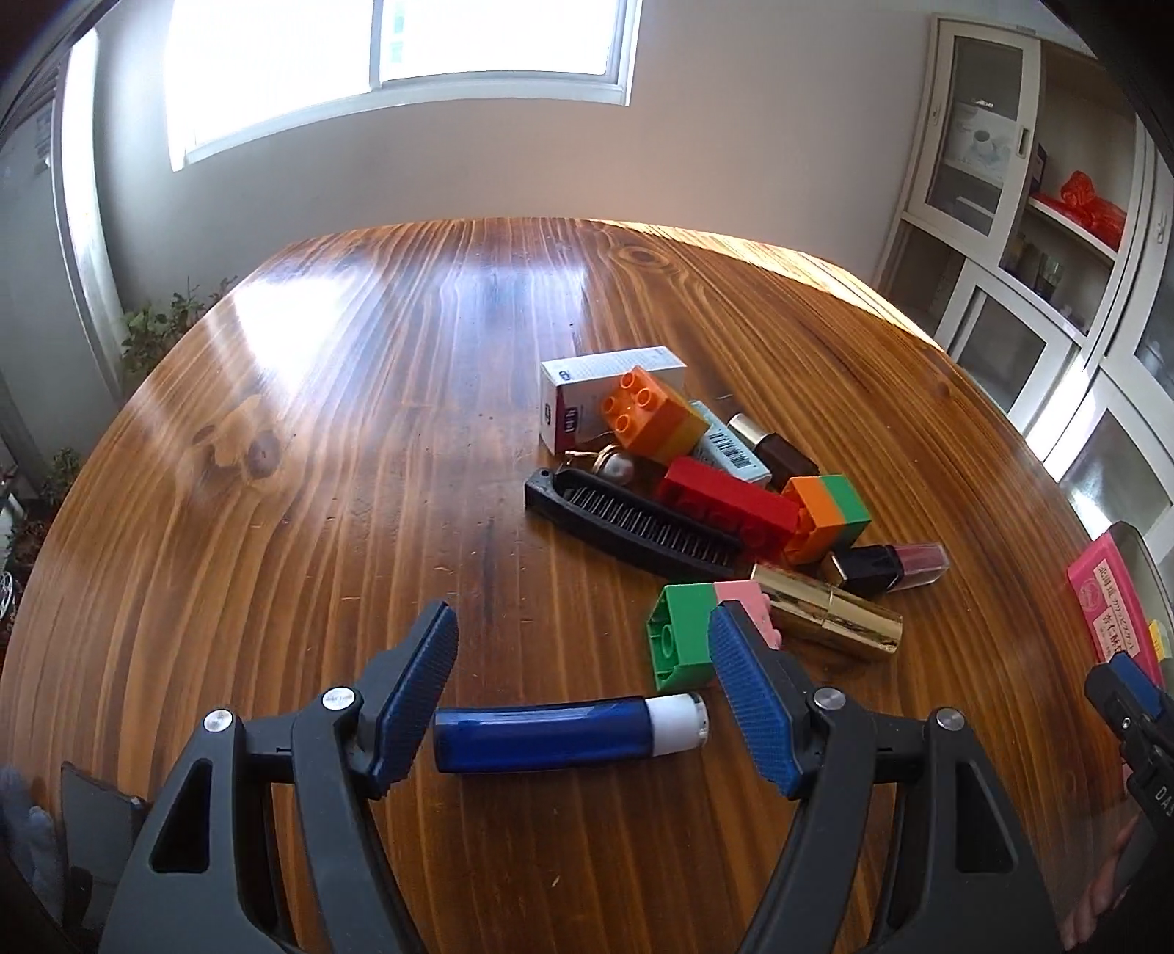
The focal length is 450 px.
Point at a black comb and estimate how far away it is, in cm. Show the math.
Position in the image: (646, 534)
Opposite edges: (621, 560), (648, 500)
Size in the image = √((648 - 621)² + (560 - 500)²) = 66 px
True size ≈ 3.0 cm
Distance = focal length × true size / size in the image = 450 × 3.0 / 66 = 20.5 cm
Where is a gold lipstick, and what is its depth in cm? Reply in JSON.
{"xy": [813, 610], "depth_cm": 16.7}
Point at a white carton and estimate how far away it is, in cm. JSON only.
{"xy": [572, 385], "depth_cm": 21.2}
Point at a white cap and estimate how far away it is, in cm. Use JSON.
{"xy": [679, 717], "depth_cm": 13.0}
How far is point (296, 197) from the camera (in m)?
0.86
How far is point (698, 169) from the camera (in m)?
0.98
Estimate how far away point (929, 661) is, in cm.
16.7
